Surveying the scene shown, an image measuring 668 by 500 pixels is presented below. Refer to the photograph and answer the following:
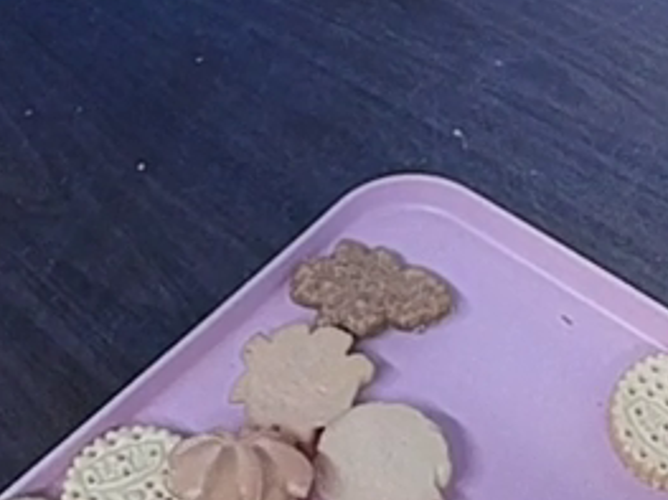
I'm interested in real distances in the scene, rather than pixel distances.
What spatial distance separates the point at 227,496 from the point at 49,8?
308 mm

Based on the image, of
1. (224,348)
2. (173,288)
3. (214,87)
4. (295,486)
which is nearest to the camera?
(295,486)

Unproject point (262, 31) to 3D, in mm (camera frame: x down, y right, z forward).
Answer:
(-106, -34, 410)

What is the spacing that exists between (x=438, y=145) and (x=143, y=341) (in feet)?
0.473

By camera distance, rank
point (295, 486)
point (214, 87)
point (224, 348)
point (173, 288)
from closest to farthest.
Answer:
point (295, 486)
point (224, 348)
point (173, 288)
point (214, 87)

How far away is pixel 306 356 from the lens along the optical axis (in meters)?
0.281

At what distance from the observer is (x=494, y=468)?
0.266 m

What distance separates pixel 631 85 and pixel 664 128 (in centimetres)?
2.9

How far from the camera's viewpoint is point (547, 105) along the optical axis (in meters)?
0.366

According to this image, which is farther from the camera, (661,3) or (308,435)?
(661,3)

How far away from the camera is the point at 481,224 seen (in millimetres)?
320

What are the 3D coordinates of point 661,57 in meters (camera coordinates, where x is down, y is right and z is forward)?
(-0.088, 0.155, 0.380)

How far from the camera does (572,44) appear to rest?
15.34 inches

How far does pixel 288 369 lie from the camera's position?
0.912 ft

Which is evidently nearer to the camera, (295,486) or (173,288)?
(295,486)

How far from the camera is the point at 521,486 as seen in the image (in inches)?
10.30

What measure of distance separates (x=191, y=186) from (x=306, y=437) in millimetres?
133

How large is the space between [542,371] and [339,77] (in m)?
0.171

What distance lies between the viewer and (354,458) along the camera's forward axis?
25.7 cm

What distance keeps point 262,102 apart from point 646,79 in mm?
175

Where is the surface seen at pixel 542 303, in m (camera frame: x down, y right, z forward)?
(0.019, 0.074, 0.301)

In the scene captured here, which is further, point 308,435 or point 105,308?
point 105,308

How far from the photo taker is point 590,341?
290 mm
